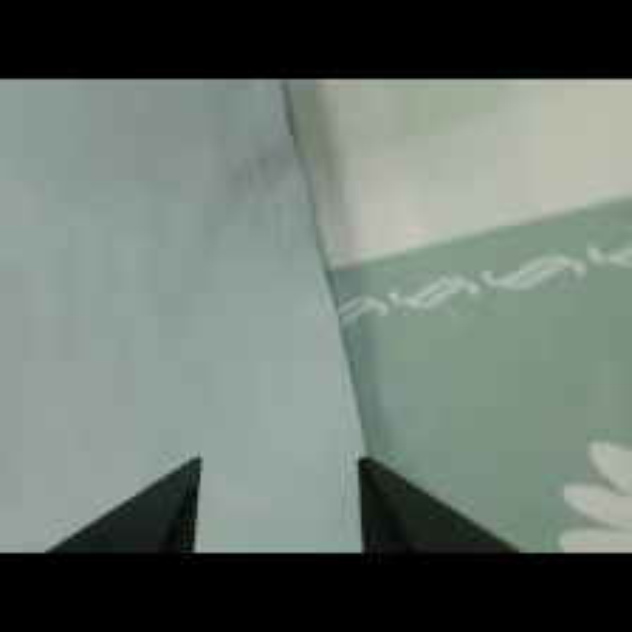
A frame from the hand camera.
Estimate how far from the lens point (379,351) is. -> 27.2 cm
hey which is further back, point (523,308) or point (114,368) -> point (114,368)
What's the z-distance of point (83,483) from the camera? -> 37.4 cm
Pick the farther one: point (306,517) or point (450,286). -> point (306,517)
Depth to point (145,119), please. -> 28.6 cm
distance from point (450,286) to point (145,119)? -> 15.1 cm
